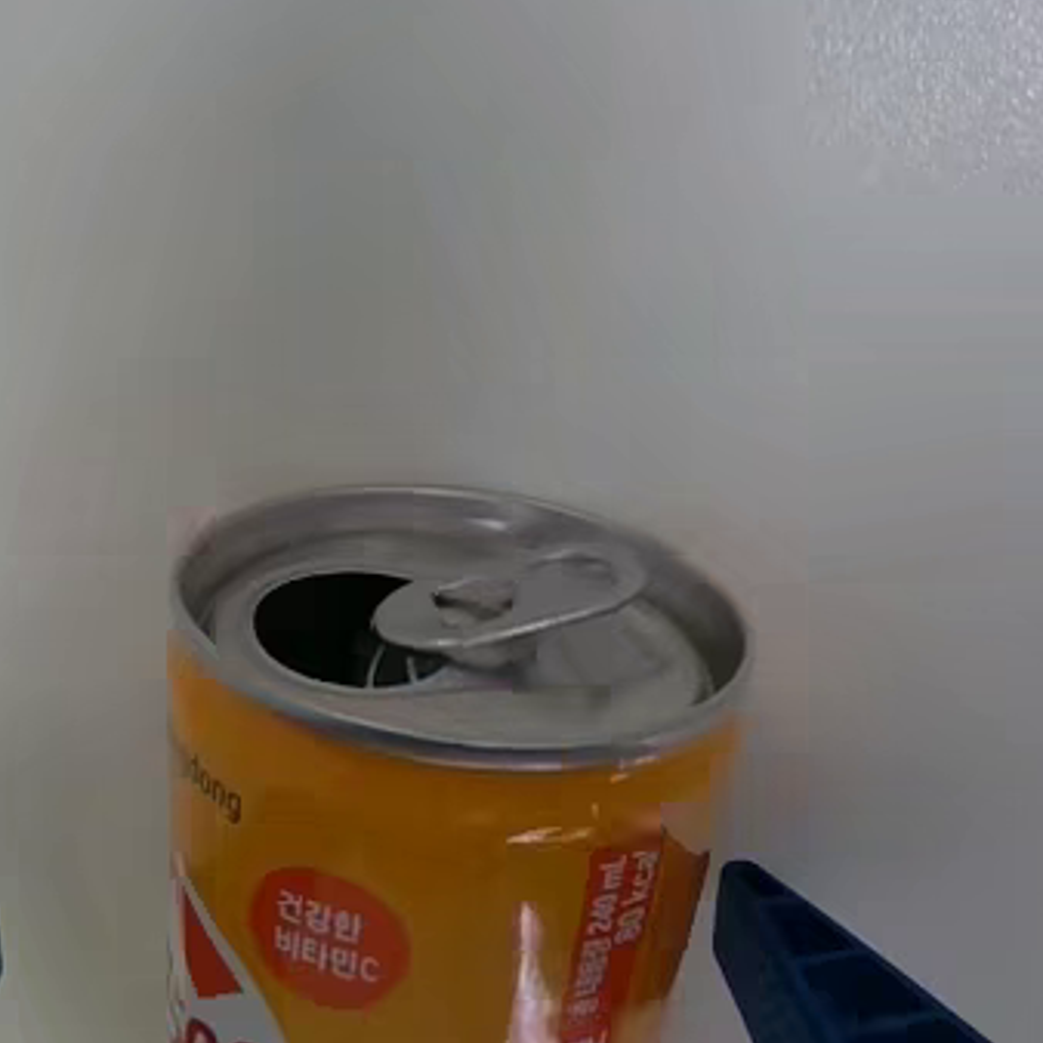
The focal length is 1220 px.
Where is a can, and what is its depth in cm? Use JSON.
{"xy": [442, 840], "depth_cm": 9.1}
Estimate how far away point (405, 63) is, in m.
0.12
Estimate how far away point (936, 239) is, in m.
0.11
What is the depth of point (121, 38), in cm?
12.8
